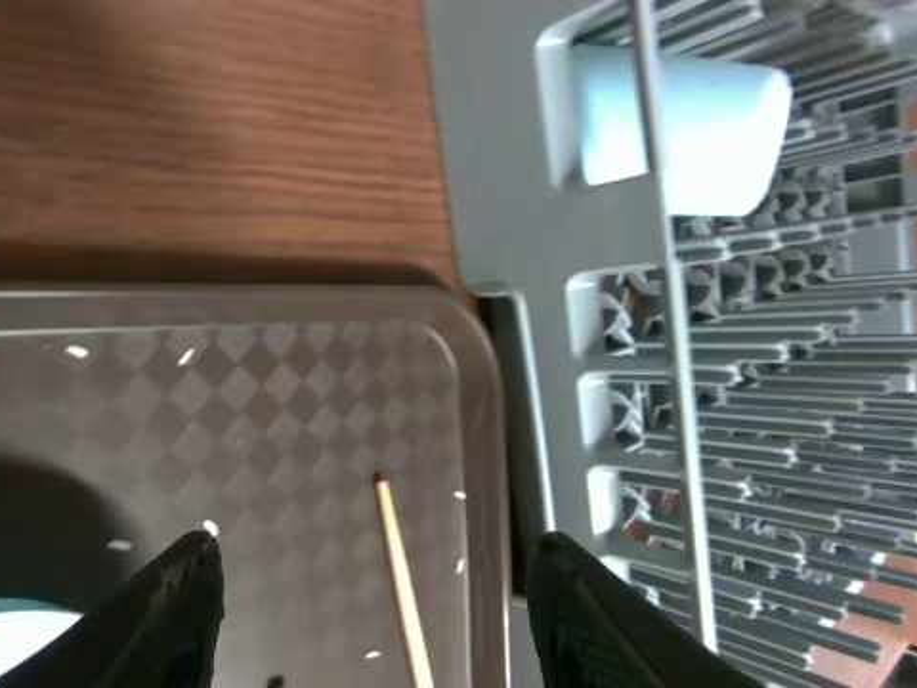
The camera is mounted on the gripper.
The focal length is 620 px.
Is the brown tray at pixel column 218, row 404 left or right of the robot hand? left
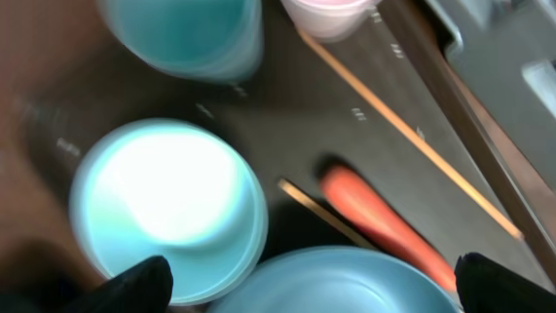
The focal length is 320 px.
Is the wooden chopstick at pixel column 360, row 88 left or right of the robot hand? right
